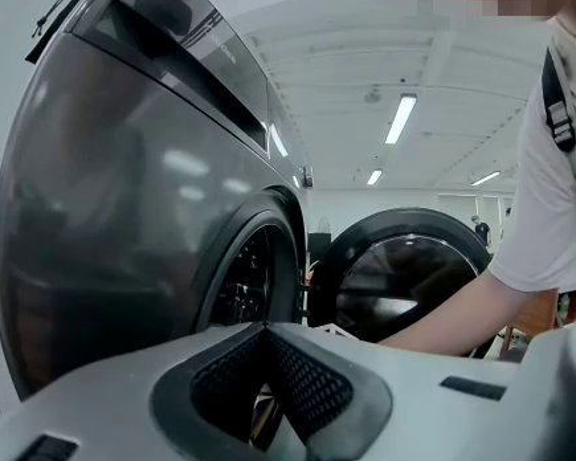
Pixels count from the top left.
Q: Check whether the washing machine at (x=138, y=191) lies at a greater depth than pixel (x=397, y=182).
A: No.
Q: What's the distance from my viewpoint to pixel (x=258, y=86)? (Unit: cm) Round it. Digits only.
A: 21
Q: From pixel (x=96, y=277), how far is the washing machine at (x=138, y=191)? (Unit: cm) Round it. Digits only.
A: 5
Q: I'm checking: pixel (x=190, y=278) further than 7.8 centimeters from the camera?
A: Yes.
Q: What depth would a depth sensor at the camera report for pixel (x=385, y=190)? (Unit: cm) Round it. Digits only.
A: 586
Q: camera to pixel (x=387, y=229) distance pls
(Unit: cm) Round it. Digits only.
A: 45
Q: Is pixel (x=96, y=277) farther from the camera than pixel (x=284, y=220), or is it the other way around?
A: pixel (x=284, y=220)
